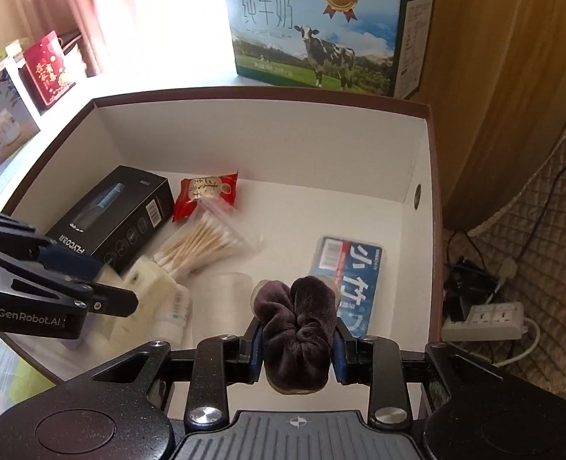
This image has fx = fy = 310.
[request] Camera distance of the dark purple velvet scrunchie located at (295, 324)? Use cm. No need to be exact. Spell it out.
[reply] Twelve centimetres
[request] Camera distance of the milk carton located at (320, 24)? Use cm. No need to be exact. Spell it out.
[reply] Thirty-three centimetres
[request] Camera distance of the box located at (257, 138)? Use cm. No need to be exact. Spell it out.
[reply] Twenty-eight centimetres
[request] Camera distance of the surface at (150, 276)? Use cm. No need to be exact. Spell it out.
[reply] Twenty-four centimetres
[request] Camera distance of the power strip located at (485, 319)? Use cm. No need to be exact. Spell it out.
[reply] Forty-five centimetres
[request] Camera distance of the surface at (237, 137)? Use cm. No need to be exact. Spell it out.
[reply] Twenty-nine centimetres
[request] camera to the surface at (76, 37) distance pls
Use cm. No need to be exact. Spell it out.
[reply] One hundred seventeen centimetres
